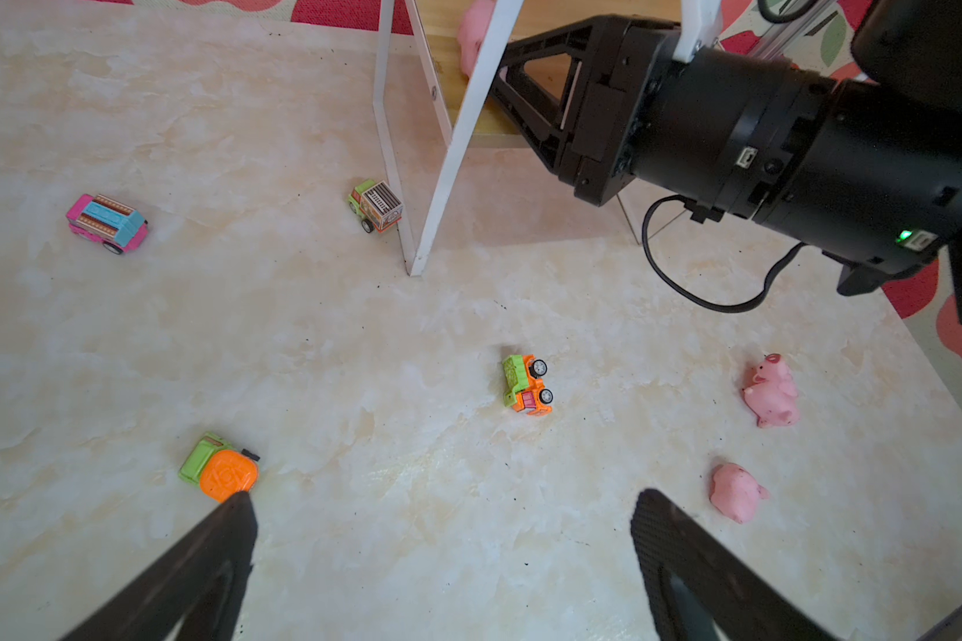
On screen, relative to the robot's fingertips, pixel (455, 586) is lower.
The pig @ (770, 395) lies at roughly 39 cm from the camera.
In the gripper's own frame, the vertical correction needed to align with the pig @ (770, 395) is 18 cm down.
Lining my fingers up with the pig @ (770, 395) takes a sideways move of 33 cm right.
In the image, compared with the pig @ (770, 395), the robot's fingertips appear lower.
